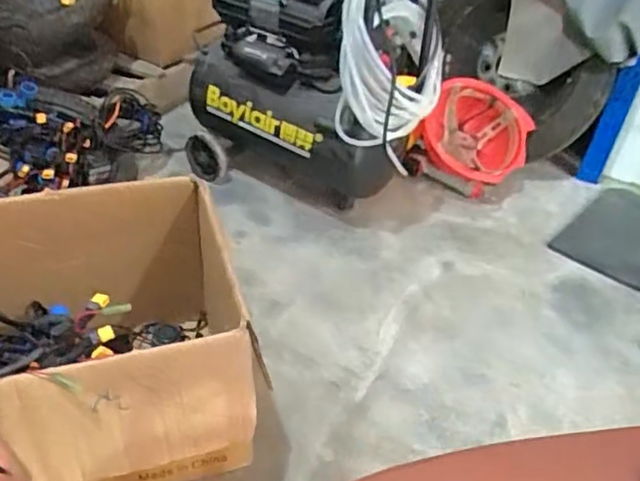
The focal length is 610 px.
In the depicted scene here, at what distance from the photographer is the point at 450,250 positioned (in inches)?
49.01

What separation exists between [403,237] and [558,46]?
53.0cm

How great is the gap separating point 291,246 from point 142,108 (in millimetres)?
482

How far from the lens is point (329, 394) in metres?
0.951

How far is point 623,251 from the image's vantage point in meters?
1.221

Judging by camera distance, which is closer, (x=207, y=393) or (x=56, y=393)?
(x=56, y=393)

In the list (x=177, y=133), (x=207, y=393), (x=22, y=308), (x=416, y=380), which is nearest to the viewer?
(x=207, y=393)

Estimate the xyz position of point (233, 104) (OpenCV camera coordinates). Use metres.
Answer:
(-0.179, -0.271, 1.267)

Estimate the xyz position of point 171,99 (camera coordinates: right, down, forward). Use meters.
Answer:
(-0.377, -0.347, 1.562)

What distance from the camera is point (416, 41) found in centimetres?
119.7

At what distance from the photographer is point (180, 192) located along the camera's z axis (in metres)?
0.850

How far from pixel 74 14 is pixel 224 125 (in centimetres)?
39.9

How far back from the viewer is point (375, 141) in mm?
1110

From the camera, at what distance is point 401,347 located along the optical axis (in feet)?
3.373

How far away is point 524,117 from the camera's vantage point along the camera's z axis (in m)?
1.382

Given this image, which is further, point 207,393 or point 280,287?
point 280,287

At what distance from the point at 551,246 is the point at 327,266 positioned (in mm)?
467

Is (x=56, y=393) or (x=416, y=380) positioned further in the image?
(x=416, y=380)

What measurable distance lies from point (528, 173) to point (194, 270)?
88.3 cm

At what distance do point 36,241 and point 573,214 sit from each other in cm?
105.5

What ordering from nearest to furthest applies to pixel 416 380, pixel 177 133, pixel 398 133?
pixel 416 380 → pixel 398 133 → pixel 177 133

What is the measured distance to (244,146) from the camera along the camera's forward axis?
1353 millimetres

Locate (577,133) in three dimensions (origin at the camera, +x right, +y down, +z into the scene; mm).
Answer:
(546, -221, 1351)
